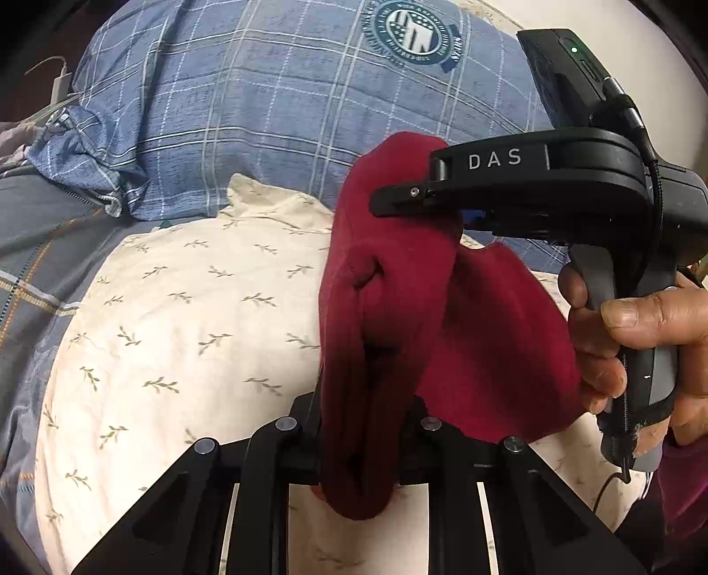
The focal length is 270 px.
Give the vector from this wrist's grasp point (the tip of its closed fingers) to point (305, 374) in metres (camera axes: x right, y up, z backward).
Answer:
(-0.034, -0.014, -0.044)

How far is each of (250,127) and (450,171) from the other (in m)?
0.281

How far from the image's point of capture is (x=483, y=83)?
0.905 feet

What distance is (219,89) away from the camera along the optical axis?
0.734 ft

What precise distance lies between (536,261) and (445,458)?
0.502 meters

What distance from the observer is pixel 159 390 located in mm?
132

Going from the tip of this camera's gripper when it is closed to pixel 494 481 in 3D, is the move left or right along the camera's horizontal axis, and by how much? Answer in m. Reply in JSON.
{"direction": "right", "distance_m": 0.041}

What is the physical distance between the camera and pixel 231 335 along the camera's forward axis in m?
0.178

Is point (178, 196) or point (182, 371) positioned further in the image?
point (178, 196)

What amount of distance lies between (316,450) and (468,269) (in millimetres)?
257

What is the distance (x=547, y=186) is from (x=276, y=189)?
0.303m

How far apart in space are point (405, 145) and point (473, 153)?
0.098 meters

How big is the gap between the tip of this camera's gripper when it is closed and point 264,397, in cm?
6.7

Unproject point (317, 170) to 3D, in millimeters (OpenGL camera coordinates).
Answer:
(-49, 159, -302)

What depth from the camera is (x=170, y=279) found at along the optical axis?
0.193 metres

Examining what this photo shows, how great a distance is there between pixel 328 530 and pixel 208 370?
0.122 meters

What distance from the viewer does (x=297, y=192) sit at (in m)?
0.311

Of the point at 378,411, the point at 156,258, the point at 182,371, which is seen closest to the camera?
the point at 378,411

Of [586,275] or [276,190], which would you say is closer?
[586,275]

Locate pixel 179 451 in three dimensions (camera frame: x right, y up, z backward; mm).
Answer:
(-100, -84, -111)

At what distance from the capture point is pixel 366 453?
8.0 centimetres

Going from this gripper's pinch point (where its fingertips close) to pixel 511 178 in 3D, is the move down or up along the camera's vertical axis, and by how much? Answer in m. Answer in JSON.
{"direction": "up", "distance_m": 0.073}

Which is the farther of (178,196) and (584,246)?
(178,196)

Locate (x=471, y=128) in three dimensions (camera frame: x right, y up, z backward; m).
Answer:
(0.164, 0.252, -0.311)

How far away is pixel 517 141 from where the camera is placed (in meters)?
0.063

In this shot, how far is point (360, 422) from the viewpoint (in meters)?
0.085

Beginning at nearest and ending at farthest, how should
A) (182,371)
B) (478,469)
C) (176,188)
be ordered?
(478,469) < (182,371) < (176,188)
